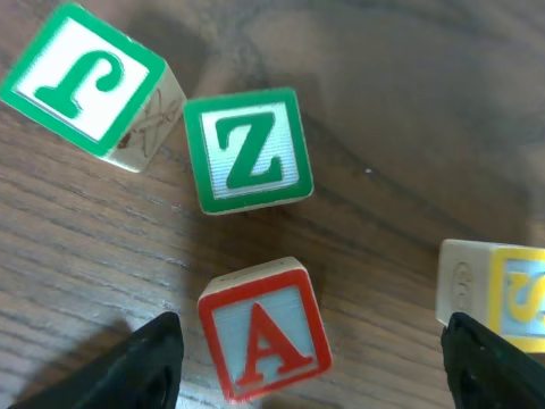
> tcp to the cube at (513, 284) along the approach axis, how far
0.014 m.
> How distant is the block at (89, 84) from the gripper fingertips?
0.083 m.
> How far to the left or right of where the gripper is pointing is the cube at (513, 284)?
0.059 m to the right.
